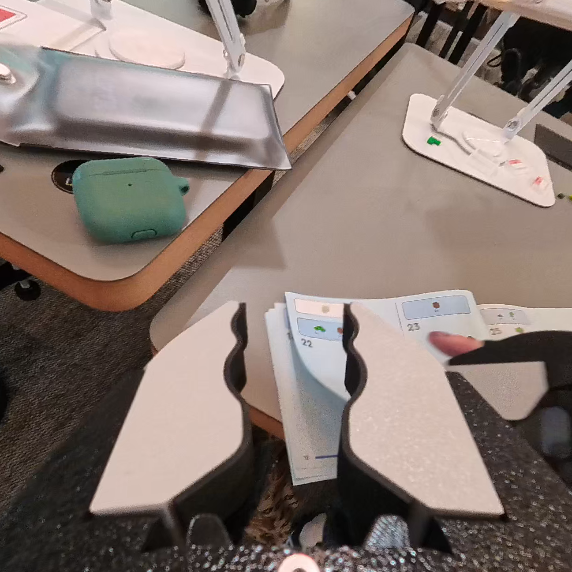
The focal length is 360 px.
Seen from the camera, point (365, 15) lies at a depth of 0.585 meters.
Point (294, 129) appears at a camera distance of 0.357 meters.
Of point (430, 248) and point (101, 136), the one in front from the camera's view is point (101, 136).
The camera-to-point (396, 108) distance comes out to 0.542 meters.
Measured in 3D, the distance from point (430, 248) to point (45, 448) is 0.899 meters.
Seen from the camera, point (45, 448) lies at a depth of 0.774 meters.
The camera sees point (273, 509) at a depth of 0.435 meters.
